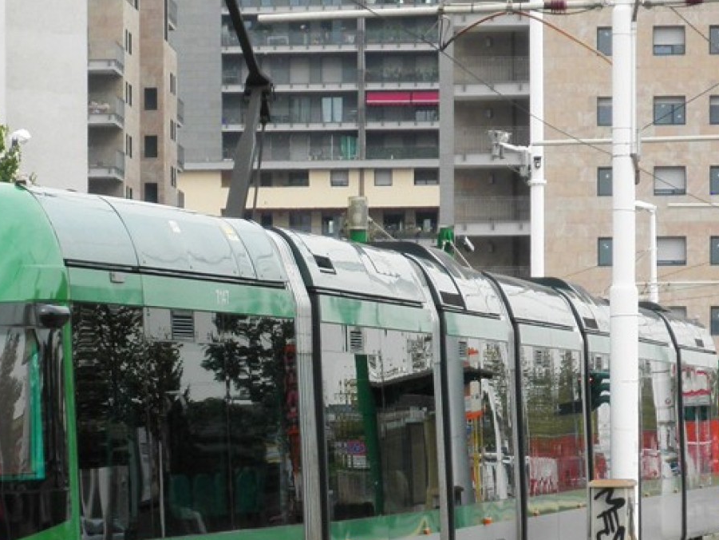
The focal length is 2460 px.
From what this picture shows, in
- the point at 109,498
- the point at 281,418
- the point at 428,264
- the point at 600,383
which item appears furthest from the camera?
the point at 600,383

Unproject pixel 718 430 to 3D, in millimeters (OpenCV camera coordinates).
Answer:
(5062, 2263, 35094)

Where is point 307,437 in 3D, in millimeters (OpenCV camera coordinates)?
(-364, 1176, 17326)

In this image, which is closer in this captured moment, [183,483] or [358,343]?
[183,483]

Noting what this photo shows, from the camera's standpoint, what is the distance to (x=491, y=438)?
22.3 meters

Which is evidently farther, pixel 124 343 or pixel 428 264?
pixel 428 264

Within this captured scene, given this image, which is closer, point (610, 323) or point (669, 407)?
point (610, 323)

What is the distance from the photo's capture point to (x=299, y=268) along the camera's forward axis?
17780 mm

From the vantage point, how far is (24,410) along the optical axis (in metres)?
13.5

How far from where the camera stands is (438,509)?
67.1ft

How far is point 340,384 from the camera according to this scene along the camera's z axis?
1810cm

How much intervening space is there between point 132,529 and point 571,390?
1190cm

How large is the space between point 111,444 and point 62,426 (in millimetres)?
670

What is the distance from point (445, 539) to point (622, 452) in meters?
2.62

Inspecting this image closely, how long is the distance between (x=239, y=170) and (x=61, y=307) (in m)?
8.90

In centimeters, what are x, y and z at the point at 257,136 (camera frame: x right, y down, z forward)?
(-100, -131, 2420)

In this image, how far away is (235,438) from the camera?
1608 centimetres

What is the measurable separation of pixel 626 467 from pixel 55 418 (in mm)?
9933

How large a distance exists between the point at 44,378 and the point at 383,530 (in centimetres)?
569

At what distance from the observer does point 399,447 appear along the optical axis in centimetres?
1936

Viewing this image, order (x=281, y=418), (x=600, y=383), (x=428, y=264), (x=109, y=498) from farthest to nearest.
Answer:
(x=600, y=383), (x=428, y=264), (x=281, y=418), (x=109, y=498)

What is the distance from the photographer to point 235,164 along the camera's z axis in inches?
860

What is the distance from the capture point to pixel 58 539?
44.5ft
